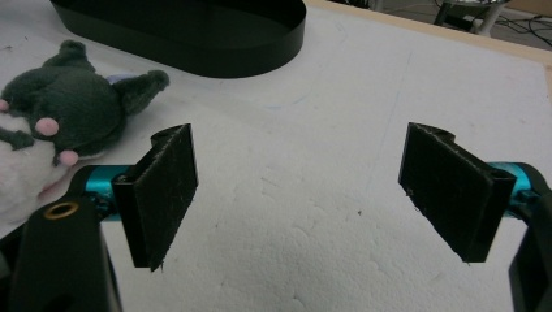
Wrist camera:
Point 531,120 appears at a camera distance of 23 centimeters.
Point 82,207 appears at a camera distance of 7 centimeters.
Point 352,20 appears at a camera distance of 33 centimeters.
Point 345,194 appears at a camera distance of 18 centimeters.
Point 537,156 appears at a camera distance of 20 centimeters.
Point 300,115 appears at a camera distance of 23 centimeters.
